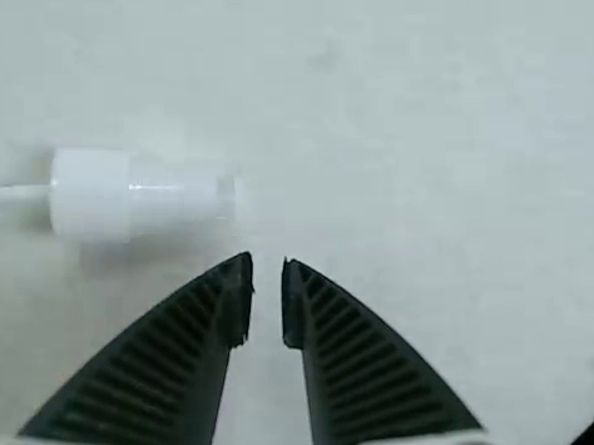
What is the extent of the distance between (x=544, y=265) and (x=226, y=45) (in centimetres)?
12.3

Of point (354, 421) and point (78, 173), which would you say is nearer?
point (354, 421)

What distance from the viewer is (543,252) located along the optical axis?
0.611 ft

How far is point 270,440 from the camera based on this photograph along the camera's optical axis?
17.9 cm

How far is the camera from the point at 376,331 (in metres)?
0.108

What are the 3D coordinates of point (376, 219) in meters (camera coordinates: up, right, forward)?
(0.001, 0.025, 0.177)

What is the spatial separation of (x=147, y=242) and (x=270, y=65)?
6.4 centimetres

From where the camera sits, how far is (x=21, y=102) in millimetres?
159

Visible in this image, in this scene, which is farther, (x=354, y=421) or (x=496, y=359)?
(x=496, y=359)

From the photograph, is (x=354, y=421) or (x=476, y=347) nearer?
(x=354, y=421)

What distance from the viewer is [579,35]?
18.2 centimetres

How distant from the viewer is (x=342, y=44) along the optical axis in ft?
0.561

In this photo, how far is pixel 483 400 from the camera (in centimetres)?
18.7

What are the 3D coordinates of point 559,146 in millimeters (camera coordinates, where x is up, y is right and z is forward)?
(25, 85, 183)

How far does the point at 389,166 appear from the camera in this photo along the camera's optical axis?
176mm

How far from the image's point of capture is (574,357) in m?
0.191

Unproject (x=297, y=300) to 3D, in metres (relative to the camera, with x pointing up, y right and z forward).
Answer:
(-0.017, 0.000, 0.122)

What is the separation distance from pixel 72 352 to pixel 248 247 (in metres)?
0.061

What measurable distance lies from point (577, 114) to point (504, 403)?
9.7 centimetres

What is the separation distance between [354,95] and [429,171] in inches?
1.32
